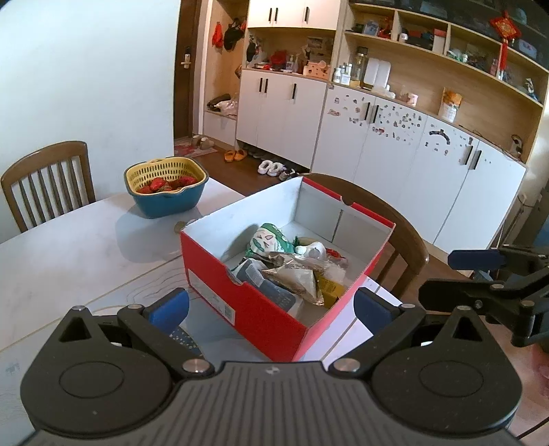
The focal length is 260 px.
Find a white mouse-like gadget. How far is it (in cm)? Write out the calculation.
Location: (314, 250)
Edge pixels: (297, 246), (326, 252)
Size in pixels = √((326 − 297)² + (252 − 246)²) = 30 px
Real size ≈ 4.9 cm
Depth = focal length × real size ÷ size in pixels = 260 × 4.9 ÷ 30 = 42.5 cm
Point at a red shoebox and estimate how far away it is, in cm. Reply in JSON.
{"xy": [247, 308], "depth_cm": 29.2}
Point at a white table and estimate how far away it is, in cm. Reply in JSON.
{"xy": [69, 254], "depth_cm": 39.1}
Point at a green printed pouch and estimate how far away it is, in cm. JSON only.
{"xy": [269, 238], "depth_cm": 40.5}
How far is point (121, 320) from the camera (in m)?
0.077
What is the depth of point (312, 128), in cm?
208.4
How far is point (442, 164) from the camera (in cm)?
148.1
